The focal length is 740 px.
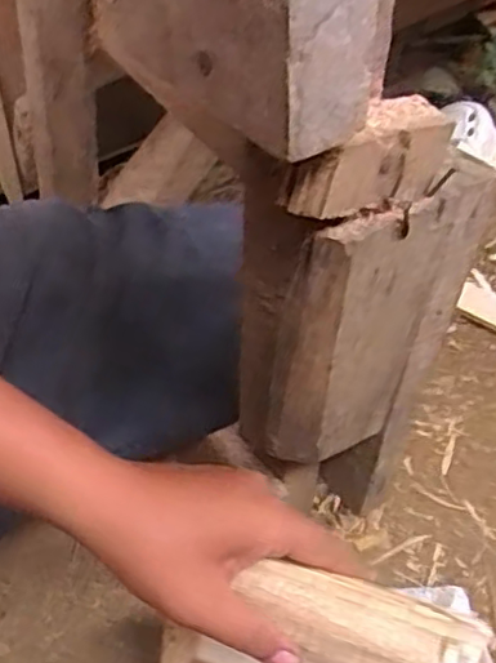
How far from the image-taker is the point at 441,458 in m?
0.74

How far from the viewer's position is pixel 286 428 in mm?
488

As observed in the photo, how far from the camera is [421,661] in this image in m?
0.36

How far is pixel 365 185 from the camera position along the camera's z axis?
369 millimetres

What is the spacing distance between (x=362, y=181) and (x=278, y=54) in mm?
91

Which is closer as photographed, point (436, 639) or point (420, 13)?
point (436, 639)

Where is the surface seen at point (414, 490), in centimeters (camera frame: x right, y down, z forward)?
(15.0, 15.0, 70.7)

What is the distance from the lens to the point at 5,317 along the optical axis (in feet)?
1.52

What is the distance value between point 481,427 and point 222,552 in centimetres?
47.6

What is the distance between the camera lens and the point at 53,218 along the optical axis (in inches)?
20.21

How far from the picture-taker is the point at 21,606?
1.950 feet

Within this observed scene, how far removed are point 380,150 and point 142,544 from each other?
212 mm

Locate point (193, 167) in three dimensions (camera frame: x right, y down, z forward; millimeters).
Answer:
(-55, -150, 720)

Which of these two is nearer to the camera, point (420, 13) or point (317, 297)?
point (317, 297)

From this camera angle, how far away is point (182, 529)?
35.4 centimetres

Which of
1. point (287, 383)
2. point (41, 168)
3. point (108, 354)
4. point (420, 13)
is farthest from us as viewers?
point (420, 13)

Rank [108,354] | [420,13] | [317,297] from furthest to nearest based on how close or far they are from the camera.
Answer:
[420,13] > [108,354] > [317,297]

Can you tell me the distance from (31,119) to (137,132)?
111mm

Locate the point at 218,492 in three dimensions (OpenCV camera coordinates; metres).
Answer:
(-0.016, 0.082, 0.372)

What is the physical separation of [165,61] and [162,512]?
0.22 meters

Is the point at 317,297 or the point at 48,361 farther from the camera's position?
the point at 48,361

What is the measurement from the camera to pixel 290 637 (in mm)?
369

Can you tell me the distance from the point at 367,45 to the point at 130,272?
0.28m
